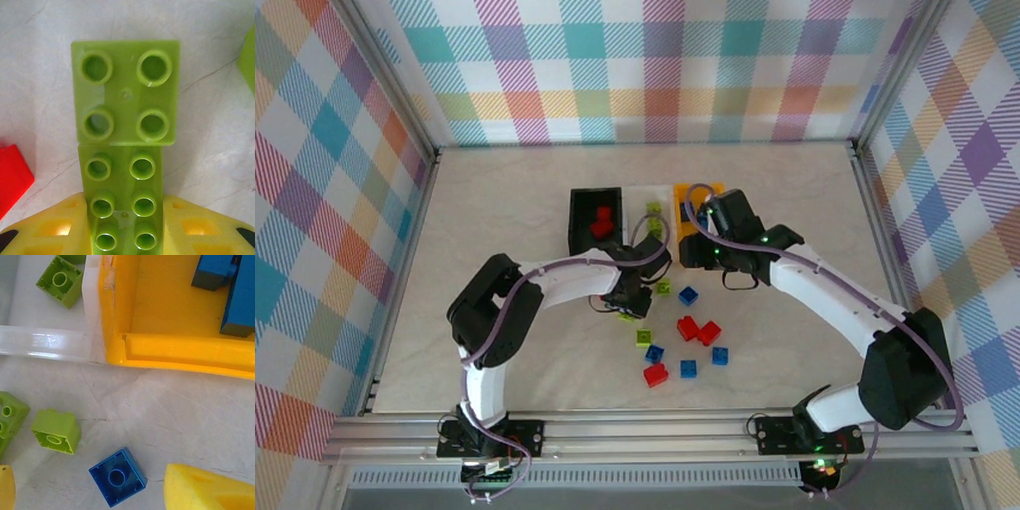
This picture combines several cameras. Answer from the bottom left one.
In this image, the depth of the yellow bin at (158,293) is roughly 0.238 metres.
The camera is separated from the blue lego at (117,476) by 0.217 metres.
Measured in 3D, the distance from the surface at (37,311) to the surface at (145,380) is 0.119 metres.
Relative to the camera, the surface at (171,319) sits at a depth of 0.235 metres.
Between the surface at (104,474) and the surface at (37,311), the one that comes first in depth is the surface at (104,474).
Judging by eye, the surface at (151,289) is 0.239 metres from the camera.
